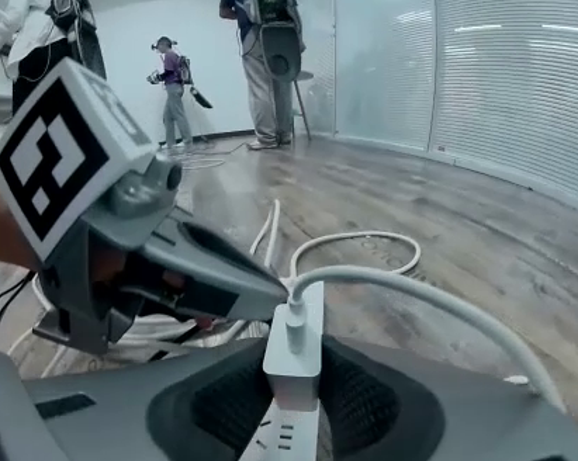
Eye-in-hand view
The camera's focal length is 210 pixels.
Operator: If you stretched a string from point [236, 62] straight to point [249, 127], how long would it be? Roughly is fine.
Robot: Approx. 4 feet.
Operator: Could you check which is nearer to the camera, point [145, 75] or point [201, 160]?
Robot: Point [201, 160].
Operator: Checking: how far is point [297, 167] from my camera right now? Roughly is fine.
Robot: Approx. 3 feet.
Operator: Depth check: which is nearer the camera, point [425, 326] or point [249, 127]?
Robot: Point [425, 326].
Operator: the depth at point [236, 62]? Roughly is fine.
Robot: Approx. 10 feet.
